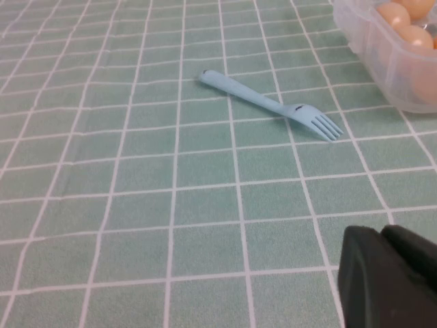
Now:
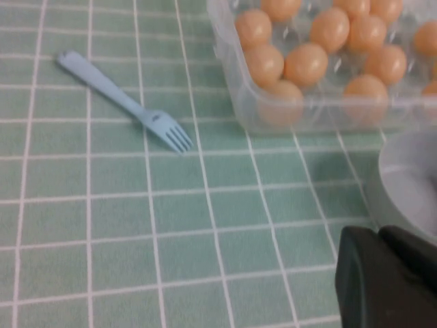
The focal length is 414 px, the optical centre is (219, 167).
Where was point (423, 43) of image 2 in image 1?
out of view
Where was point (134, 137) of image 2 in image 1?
[277, 131]
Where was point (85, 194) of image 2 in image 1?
[234, 181]
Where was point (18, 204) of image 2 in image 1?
[170, 192]
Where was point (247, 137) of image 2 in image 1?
[406, 122]
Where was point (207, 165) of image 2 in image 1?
[363, 149]
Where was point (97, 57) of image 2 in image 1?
[233, 74]
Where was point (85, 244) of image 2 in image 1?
[238, 225]
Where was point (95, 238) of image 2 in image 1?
[249, 219]
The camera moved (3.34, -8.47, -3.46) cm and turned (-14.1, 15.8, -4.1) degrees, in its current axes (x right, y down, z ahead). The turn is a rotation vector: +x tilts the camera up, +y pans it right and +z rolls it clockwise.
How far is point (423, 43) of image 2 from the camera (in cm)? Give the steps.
Match in image 1: out of view, so can't triangulate
Depth by eye ≈ 46.7 cm
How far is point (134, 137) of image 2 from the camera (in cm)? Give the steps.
Match in image 1: (277, 131)
Lens distortion: small
Without the rotation = (277, 131) rotated by (14.1, -15.8, 4.1) degrees = (168, 24)
Disparity in y = 24 - 137 = -113 px
Pixels from centre = 24 - 167 = -143 px
Depth = (focal length * move down - pixels from centre * move ahead) / disparity = (414 * (-8.47) - (-143) * (-3.46)) / (-113) = (-3506.58 - 494.78) / (-113) = -4001.36 / (-113) = 35.4 cm
